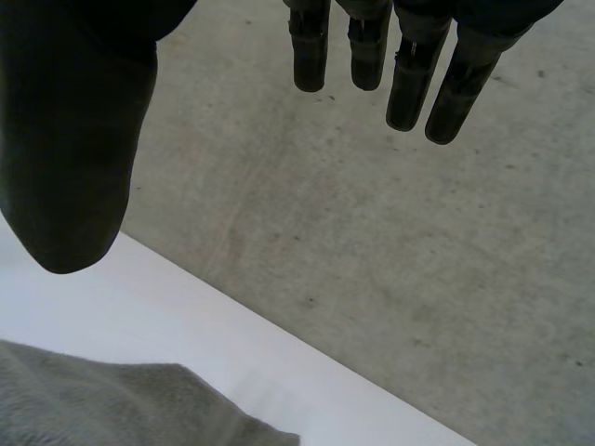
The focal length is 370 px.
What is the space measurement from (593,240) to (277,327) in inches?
21.59

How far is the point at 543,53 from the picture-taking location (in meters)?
0.578

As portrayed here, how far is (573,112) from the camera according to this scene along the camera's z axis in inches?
22.57

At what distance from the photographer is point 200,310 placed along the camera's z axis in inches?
24.91

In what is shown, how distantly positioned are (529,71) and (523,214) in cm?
23.1

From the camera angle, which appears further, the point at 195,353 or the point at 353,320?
the point at 353,320

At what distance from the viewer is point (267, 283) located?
706 mm

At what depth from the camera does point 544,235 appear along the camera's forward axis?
1.945ft

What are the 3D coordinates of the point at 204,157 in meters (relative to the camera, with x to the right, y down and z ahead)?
(-0.176, -0.123, 0.722)

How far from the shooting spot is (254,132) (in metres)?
0.696

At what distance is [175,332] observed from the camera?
554 mm

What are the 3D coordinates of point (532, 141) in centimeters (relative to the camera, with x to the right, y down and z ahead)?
(38.6, -12.7, 58.9)

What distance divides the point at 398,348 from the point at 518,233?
11.17 inches

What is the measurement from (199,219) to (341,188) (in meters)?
0.289

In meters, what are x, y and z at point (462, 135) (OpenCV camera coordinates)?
(0.282, -0.142, 0.611)

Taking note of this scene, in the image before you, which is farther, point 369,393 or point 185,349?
point 369,393

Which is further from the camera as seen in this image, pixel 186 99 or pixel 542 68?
pixel 186 99

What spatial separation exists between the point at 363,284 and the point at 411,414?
0.235 m

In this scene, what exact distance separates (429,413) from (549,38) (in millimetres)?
661

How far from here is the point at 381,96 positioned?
0.640 metres

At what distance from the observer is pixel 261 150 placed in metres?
0.695
